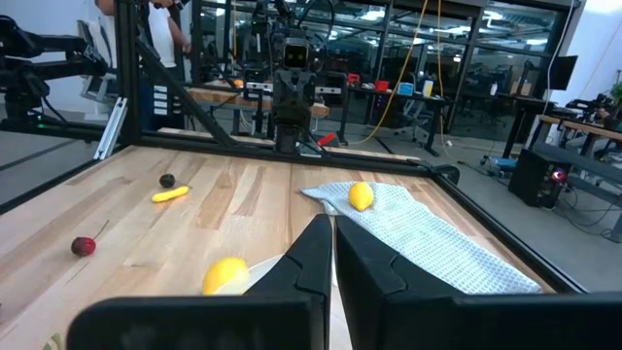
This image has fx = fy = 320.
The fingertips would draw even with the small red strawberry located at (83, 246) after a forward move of 0.20 m.
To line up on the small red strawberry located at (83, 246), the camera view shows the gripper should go down.
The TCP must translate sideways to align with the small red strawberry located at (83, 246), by 0.26 m left.
